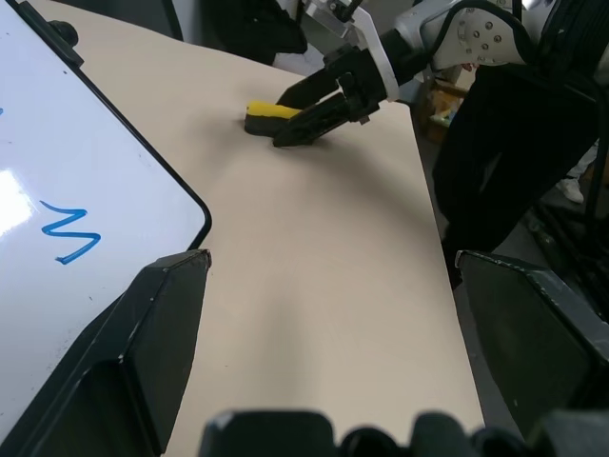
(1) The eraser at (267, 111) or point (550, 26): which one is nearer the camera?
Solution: Pretty sure it's point (550, 26).
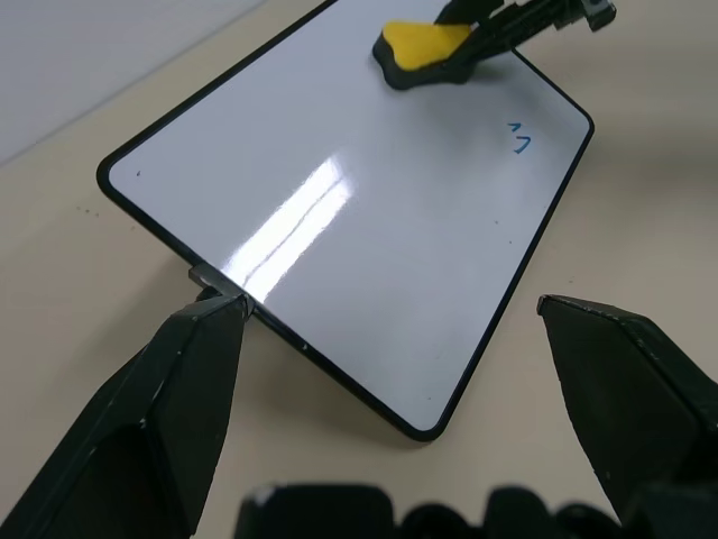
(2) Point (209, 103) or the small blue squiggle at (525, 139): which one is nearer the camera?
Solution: Pretty sure it's point (209, 103).
